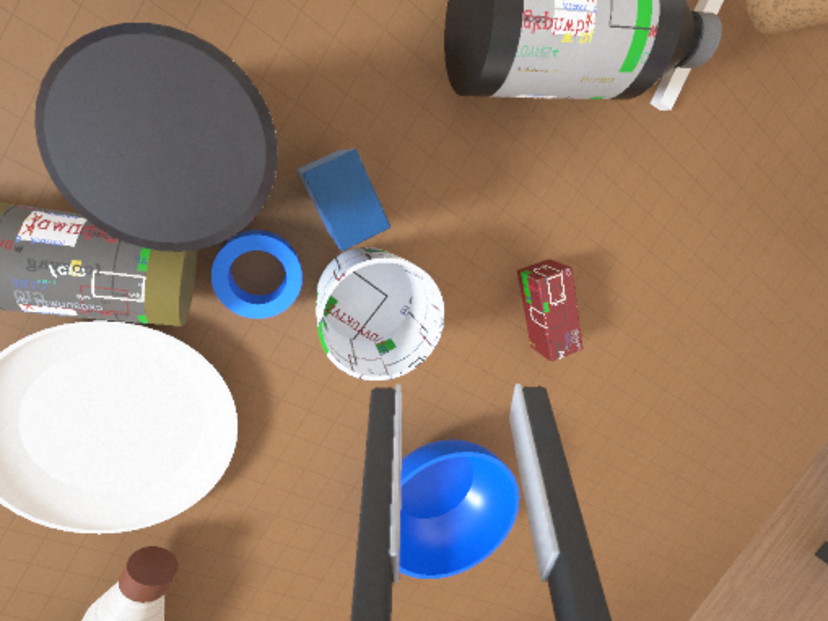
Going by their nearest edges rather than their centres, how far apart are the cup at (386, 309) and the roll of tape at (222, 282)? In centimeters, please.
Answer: Roughly 1.0 centimetres.
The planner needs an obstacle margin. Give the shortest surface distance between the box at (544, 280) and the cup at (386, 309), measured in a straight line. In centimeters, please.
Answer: Roughly 7.6 centimetres.
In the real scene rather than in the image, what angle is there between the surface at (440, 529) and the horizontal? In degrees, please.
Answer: Roughly 50°.
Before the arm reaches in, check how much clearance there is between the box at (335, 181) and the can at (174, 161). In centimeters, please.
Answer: Roughly 1.1 centimetres.
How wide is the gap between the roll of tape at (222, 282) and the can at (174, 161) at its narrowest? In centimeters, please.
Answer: Roughly 1.1 centimetres.
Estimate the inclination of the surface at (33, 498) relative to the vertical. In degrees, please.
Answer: Roughly 60°.
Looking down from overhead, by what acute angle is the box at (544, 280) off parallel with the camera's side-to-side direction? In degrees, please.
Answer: Roughly 75°.
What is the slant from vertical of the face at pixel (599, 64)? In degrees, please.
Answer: Roughly 52°.
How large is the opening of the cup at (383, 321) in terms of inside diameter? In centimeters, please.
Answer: Roughly 6.6 centimetres.
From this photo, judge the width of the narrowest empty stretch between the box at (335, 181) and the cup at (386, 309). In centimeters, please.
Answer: Roughly 1.2 centimetres.
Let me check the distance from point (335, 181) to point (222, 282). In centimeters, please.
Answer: Roughly 9.6 centimetres.
